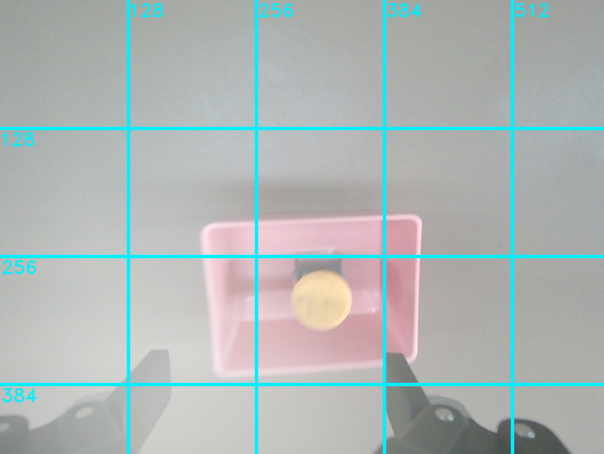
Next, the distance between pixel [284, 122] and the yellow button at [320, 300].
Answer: 5.7 inches
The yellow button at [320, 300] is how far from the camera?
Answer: 9.2 inches
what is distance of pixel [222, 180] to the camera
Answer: 11.6 inches
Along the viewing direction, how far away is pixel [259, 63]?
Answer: 11.1 inches
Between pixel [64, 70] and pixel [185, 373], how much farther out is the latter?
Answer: 2.1 inches
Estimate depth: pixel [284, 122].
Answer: 11.4 inches
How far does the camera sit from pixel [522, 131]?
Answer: 12.1 inches
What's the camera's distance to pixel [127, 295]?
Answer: 12.1 inches
